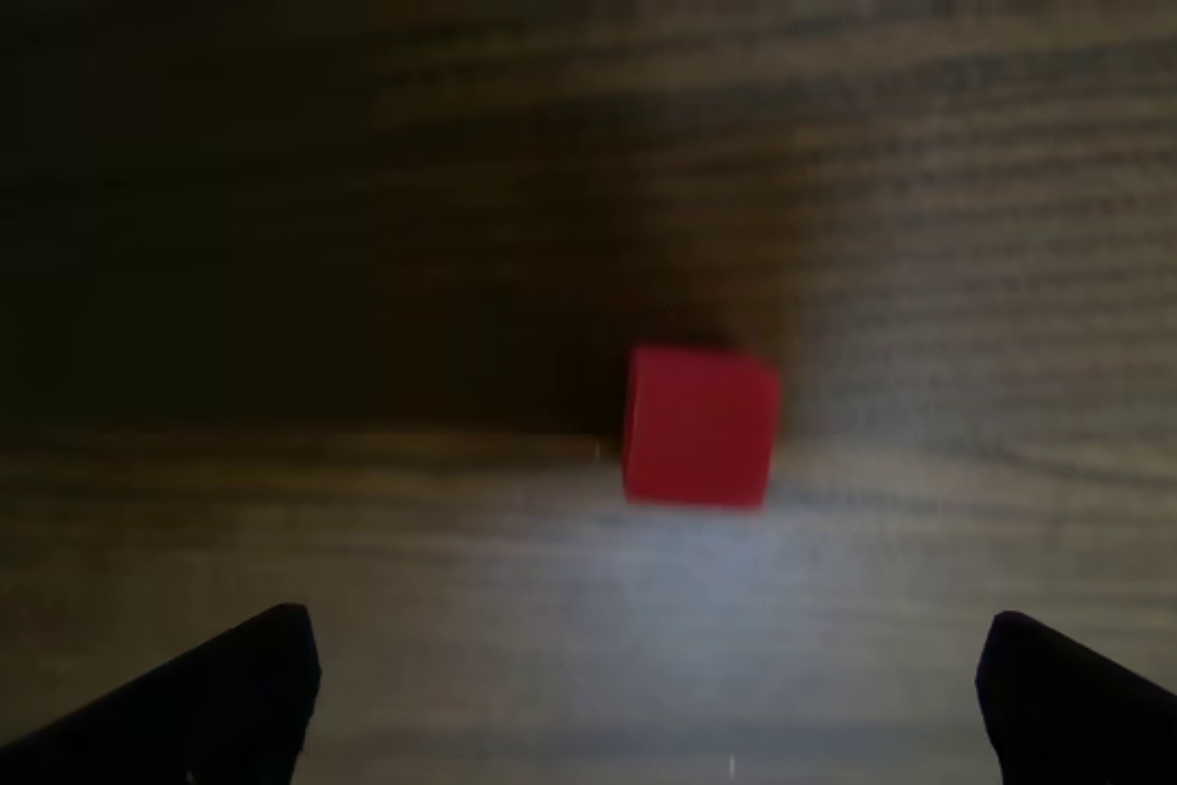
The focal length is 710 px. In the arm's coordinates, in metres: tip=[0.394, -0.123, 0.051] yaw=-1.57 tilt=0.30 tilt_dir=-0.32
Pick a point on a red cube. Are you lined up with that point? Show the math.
Red cube: at (700, 426)
Spot straight below the gripper: (620, 502)
Offset right in the image ~ 0.012 m
Offset up in the image ~ 0.024 m
Image right, in the arm's axes = (cos(yaw), sin(yaw)) = (cos(-1.57), sin(-1.57)) = (0.001, -1.000)
Image up, in the arm's axes = (-sin(yaw), cos(yaw)) = (1.000, 0.001)
Move = offset right * image right + offset up * image up = 0.012 * (0.001, -1.000) + 0.024 * (1.000, 0.001) = (0.024, -0.012) m
Target = tip + move = (0.394, -0.123) + (0.024, -0.012) = (0.418, -0.135) m
Length of the move = sqrt(0.024**2 + (-0.012)**2) = 0.027 m
Lined up (within 0.02 m)? 0.027 >= 0.02, so no
